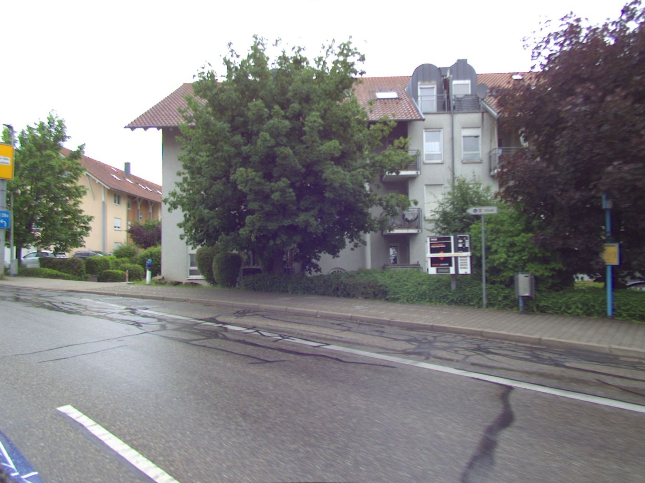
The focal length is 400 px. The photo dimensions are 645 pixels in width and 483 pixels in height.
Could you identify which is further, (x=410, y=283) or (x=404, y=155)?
(x=404, y=155)

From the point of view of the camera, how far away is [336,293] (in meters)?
13.0

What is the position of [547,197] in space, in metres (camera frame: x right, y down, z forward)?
(5.65, -1.07, 10.20)

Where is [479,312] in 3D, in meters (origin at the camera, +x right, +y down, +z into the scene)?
(3.73, 1.65, 9.60)

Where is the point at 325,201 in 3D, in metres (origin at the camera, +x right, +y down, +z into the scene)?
(0.08, -1.28, 13.22)

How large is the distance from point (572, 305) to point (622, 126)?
155 inches

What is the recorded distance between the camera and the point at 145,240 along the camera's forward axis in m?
39.9

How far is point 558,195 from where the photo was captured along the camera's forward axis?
30.6 ft

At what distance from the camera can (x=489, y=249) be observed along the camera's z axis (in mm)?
10614

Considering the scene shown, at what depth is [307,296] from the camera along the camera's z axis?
13.3m

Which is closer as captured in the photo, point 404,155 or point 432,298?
point 432,298

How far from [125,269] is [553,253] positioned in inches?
1262

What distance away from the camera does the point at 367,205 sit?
1309cm

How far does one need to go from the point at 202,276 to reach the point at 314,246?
6060mm

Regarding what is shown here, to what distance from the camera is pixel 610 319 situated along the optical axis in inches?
345

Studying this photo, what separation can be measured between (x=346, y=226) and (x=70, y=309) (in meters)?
10.1

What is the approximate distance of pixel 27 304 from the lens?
1175 cm

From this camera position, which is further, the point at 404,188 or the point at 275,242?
the point at 404,188

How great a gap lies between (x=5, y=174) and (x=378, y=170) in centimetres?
2016

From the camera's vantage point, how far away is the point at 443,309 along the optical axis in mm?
10323

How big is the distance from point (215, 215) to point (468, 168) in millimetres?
13291

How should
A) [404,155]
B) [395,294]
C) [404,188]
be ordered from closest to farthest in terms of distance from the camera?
[395,294], [404,155], [404,188]

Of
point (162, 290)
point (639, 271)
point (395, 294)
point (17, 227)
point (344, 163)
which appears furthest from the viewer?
point (17, 227)
